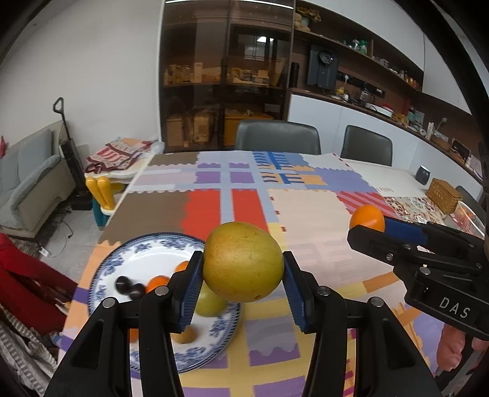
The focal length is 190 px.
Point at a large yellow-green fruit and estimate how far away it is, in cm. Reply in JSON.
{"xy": [243, 261], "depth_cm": 8.3}
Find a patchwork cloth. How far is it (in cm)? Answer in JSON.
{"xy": [305, 213], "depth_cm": 38.3}
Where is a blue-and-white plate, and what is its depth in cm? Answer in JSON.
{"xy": [107, 268], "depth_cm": 21.8}
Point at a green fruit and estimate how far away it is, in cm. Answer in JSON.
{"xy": [209, 302], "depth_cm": 18.0}
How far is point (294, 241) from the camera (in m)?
0.317
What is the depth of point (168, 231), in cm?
31.4
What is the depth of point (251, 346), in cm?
17.4
